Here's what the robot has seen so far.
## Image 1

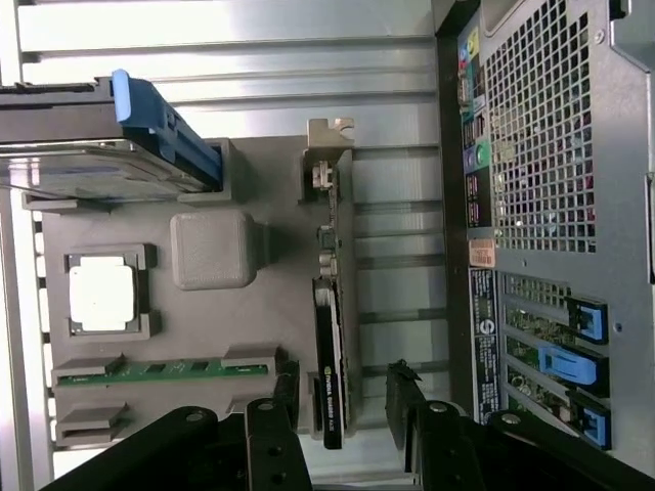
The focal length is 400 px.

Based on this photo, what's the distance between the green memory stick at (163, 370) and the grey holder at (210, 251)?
Best guess: 16.1 cm.
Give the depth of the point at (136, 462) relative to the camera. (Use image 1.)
The point at (136, 462) sits about 7.9 cm away.
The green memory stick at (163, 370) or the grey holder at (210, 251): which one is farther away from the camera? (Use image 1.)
The more distant is the green memory stick.
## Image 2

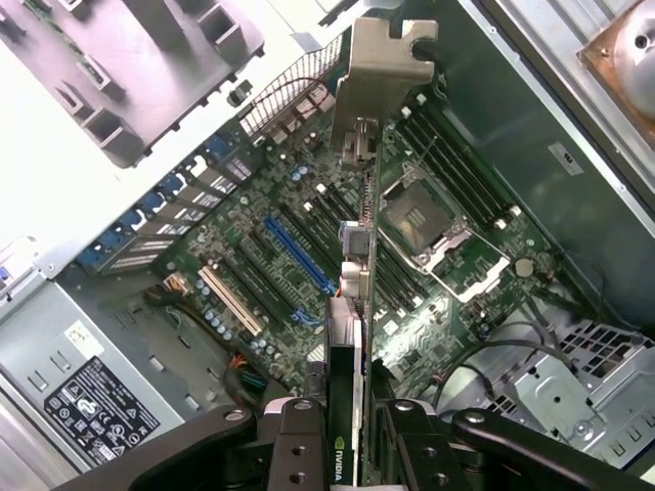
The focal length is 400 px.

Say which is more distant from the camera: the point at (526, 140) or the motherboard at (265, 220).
The motherboard at (265, 220) is further away.
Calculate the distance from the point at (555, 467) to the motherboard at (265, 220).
Around 34.8 cm, point to point.
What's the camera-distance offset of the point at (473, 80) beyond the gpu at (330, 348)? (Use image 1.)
About 3.9 cm.
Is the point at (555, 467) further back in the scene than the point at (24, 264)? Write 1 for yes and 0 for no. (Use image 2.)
0
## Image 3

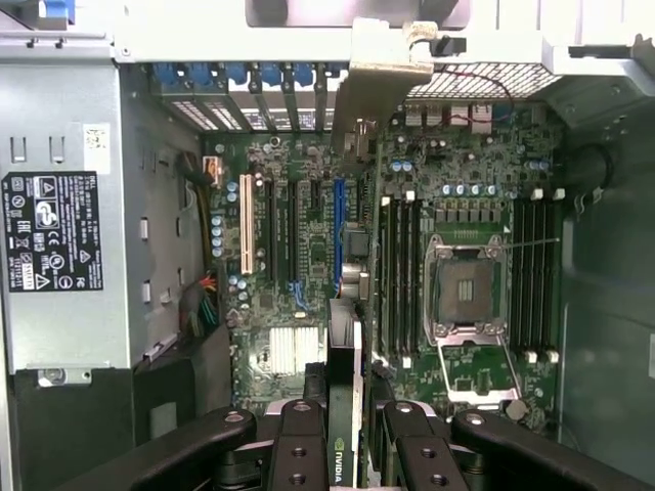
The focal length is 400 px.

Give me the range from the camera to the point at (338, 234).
That's 35.8 cm.
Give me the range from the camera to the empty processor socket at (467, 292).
Its depth is about 36.9 cm.
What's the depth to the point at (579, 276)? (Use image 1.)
Maybe 16.5 cm.
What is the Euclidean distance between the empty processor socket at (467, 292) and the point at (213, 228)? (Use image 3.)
That's roughly 23.6 cm.
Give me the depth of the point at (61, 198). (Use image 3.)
21.1 cm from the camera.
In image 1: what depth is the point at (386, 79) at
That's 29.1 cm.
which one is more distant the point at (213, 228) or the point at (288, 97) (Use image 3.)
The point at (213, 228), it's more distant.
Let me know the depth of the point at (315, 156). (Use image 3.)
It's about 35.8 cm away.
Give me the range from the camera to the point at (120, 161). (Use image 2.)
41.8 cm, roughly.
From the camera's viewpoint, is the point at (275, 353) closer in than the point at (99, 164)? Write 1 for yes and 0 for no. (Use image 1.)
0
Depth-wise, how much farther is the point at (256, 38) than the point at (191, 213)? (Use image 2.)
Roughly 5.5 cm farther from the camera.
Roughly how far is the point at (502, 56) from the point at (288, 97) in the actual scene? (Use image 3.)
Around 12.9 cm.
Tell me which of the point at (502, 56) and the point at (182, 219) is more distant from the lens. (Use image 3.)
The point at (182, 219) is the farther one.
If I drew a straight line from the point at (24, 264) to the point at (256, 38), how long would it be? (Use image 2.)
I'd say 30.6 cm.
